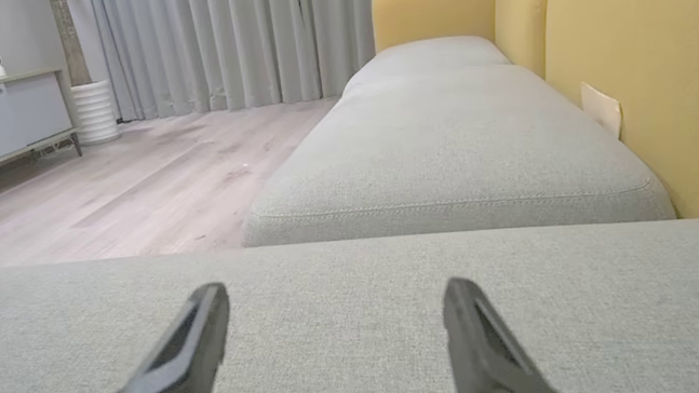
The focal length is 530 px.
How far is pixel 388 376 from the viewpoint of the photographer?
28.2cm

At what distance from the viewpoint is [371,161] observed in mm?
783

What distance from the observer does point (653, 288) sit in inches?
13.43

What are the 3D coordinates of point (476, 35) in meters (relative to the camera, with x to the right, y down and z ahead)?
(0.649, -0.819, 2.850)

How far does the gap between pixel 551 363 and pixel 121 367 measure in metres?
0.26

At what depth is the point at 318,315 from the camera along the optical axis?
349mm

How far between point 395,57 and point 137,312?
79.31 inches

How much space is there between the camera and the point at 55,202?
2235 mm

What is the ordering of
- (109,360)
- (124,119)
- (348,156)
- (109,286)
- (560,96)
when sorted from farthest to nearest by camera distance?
(124,119)
(560,96)
(348,156)
(109,286)
(109,360)

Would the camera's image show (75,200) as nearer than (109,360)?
No

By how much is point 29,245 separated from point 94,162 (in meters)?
1.26

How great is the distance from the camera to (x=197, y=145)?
2.96 meters

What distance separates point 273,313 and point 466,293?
0.28 metres

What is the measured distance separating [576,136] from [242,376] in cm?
66.9

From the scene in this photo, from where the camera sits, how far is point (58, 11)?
3.33 meters

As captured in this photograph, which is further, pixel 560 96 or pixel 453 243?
pixel 560 96

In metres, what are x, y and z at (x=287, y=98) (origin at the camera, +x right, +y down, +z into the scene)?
(-0.462, -0.722, 4.060)

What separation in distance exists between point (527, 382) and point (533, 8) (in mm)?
1761

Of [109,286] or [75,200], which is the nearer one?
[109,286]

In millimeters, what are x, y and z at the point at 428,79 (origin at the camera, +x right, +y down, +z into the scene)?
(204, -302, 1436)

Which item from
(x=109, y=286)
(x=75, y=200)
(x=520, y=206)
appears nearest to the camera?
(x=109, y=286)

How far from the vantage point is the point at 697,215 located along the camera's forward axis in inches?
25.25

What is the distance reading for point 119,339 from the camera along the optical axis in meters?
0.35
